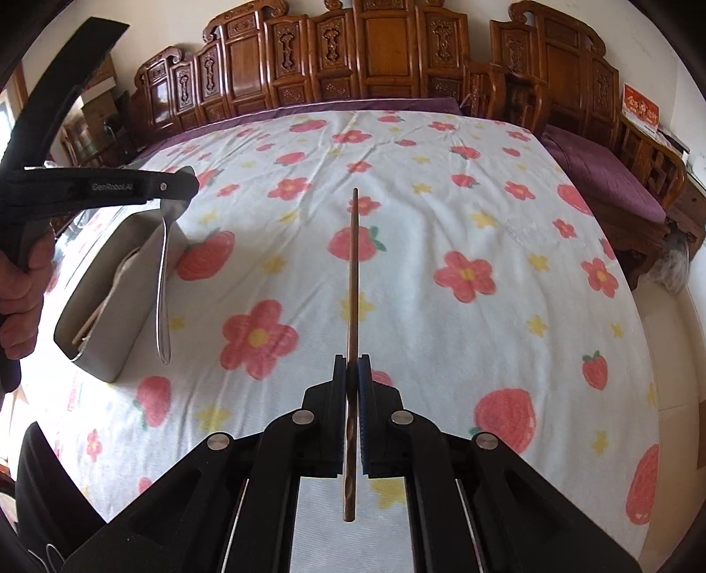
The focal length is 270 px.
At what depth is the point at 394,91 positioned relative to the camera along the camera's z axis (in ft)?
2.987

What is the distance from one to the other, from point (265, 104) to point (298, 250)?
1267 mm

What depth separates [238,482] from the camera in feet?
0.199

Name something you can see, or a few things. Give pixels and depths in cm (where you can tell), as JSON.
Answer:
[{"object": "white tablecloth", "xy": [441, 221], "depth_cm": 26.1}, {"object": "metal spoon", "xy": [162, 291]}, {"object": "grey utensil box", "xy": [110, 291]}, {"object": "brown wooden chopstick", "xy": [353, 273]}]

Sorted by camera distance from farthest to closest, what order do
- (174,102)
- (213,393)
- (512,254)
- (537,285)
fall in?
(174,102)
(512,254)
(537,285)
(213,393)

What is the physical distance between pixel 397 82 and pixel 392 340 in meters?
1.182

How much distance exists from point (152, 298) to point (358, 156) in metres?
0.332

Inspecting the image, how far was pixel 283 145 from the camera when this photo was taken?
0.429 metres

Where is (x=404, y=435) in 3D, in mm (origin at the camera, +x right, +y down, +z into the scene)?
(15, 40, 71)

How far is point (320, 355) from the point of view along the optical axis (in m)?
0.191

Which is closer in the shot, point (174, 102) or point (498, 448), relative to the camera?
point (498, 448)

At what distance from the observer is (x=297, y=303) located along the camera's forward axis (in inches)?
8.67

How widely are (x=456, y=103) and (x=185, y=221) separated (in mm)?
1048

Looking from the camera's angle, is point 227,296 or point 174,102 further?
point 174,102

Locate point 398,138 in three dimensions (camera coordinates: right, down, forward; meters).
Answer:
(0.079, -0.266, 0.395)

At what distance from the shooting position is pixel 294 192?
1.053 ft

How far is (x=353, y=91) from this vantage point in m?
0.947

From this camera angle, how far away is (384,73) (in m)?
0.860
